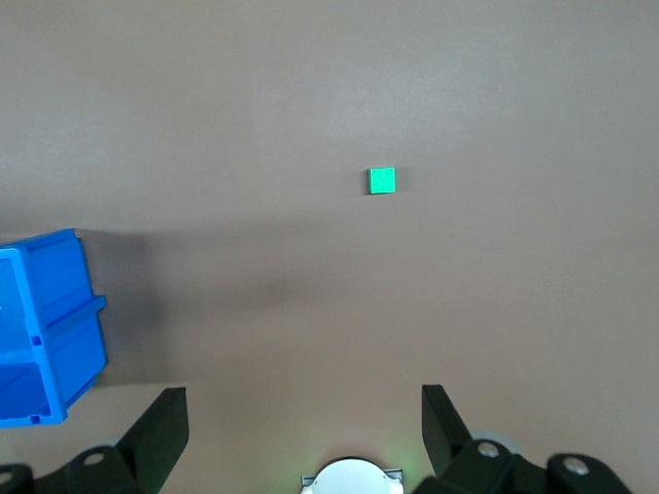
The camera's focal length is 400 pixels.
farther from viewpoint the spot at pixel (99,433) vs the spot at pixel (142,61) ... spot at pixel (99,433)
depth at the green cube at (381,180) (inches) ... 22.9
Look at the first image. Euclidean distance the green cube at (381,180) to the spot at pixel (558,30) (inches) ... 13.0
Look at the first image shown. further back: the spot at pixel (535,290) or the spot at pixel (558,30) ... spot at pixel (535,290)
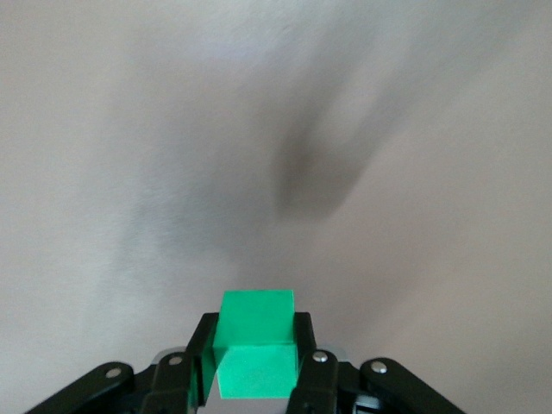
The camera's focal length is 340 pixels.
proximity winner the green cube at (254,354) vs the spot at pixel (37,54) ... green cube at (254,354)
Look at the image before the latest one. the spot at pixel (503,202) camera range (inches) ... 24.3
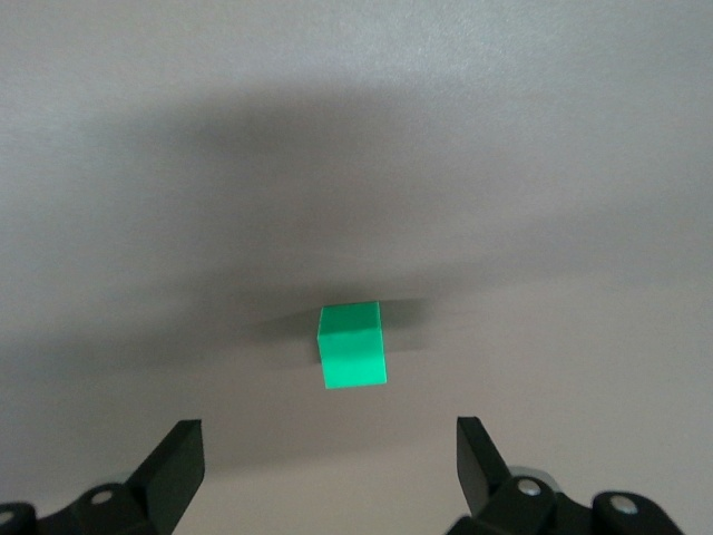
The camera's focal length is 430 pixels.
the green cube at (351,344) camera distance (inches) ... 9.3
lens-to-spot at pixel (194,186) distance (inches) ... 9.4
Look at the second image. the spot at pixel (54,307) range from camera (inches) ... 10.2
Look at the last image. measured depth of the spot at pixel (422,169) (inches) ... 9.3
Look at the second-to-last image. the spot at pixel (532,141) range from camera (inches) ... 8.4
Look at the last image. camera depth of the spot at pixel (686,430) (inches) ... 12.0
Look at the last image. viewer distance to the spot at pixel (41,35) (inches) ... 8.2
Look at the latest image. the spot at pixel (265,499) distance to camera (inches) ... 12.9
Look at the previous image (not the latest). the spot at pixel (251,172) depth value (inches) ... 8.5
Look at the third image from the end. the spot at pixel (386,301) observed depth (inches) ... 25.8
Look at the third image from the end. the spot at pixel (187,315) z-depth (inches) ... 26.1
